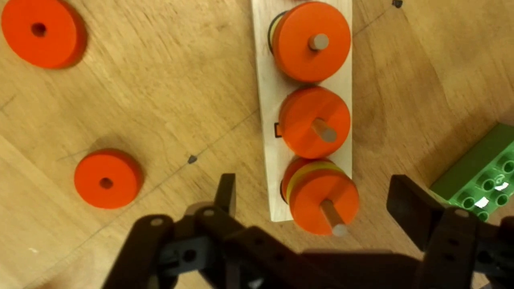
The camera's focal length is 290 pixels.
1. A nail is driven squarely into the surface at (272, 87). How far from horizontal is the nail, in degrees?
around 89°
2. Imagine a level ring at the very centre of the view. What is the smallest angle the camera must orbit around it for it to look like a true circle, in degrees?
around 17°
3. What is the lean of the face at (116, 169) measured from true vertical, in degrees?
around 89°
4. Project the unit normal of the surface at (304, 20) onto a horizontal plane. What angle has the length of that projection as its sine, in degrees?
around 2°
